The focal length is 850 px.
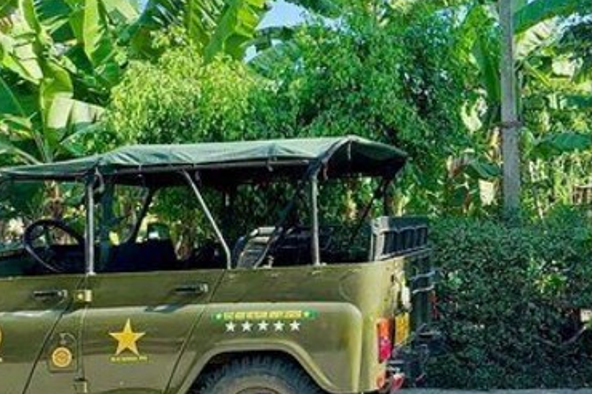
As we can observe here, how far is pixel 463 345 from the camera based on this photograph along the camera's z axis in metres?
7.63

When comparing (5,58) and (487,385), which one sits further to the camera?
(5,58)

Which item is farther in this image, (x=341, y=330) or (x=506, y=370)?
(x=506, y=370)

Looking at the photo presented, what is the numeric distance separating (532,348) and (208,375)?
336 centimetres

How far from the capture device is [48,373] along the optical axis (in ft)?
18.1

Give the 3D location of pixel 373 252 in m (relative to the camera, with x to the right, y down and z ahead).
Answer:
(0.50, 0.36, 5.45)

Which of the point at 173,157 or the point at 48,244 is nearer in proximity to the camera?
the point at 173,157

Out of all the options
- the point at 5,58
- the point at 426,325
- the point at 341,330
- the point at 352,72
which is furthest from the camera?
the point at 5,58

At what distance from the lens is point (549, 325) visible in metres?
7.47

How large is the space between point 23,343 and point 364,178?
3720 millimetres

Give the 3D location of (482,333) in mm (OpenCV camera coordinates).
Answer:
(1692, 1244, 7570)

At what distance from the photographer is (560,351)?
747 centimetres

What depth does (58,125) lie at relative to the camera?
11.0m

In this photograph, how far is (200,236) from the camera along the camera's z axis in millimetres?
9041

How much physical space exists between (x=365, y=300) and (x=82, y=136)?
257 inches

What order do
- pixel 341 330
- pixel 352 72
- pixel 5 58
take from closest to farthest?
pixel 341 330 → pixel 352 72 → pixel 5 58

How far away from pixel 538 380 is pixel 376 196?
2256 millimetres

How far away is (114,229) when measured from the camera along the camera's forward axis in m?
7.80

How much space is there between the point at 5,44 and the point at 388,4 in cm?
495

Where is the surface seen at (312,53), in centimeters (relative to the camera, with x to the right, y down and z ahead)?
(19, -147, 881)

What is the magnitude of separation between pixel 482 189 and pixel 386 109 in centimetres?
471

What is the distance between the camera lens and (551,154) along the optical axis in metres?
11.9

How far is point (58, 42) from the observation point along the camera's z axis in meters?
12.4
